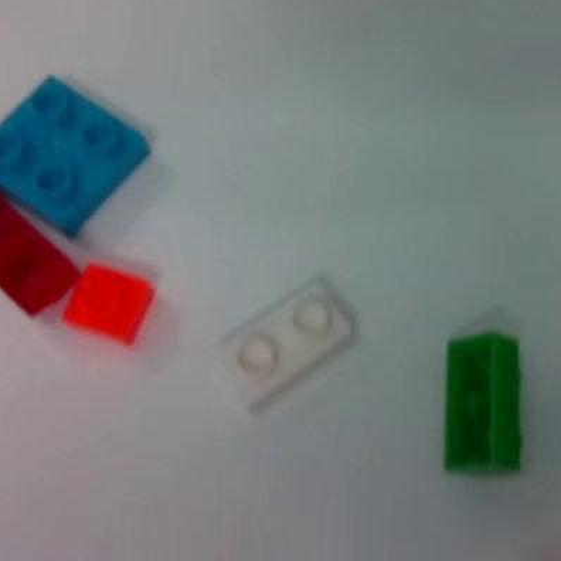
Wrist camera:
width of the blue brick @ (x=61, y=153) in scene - 32mm.
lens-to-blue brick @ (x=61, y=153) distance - 216mm.
